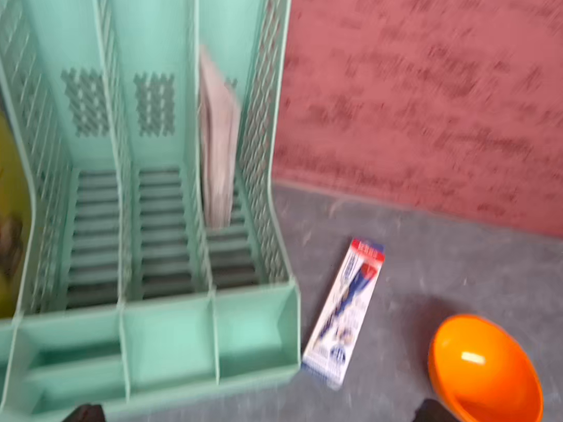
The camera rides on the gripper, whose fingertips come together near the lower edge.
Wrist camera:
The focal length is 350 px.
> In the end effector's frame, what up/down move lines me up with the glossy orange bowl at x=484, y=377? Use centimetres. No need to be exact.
Go 23 cm down.
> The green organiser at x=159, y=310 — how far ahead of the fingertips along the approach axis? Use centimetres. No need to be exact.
Approximately 18 cm.
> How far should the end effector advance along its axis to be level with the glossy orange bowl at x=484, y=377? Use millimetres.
Around 209 mm forward.
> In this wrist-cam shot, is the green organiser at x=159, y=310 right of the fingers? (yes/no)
no
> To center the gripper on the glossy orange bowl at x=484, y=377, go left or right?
Confirmed: right.
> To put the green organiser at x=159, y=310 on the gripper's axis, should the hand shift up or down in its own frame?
It's down.
